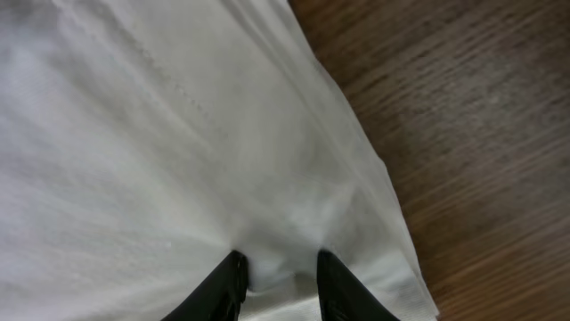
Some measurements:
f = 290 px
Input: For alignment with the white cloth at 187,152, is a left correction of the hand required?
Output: Yes.
